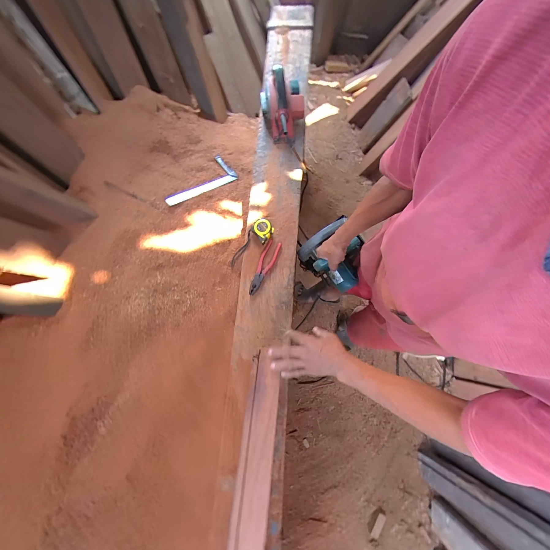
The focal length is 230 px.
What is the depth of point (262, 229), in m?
0.750
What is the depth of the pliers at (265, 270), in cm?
75.5
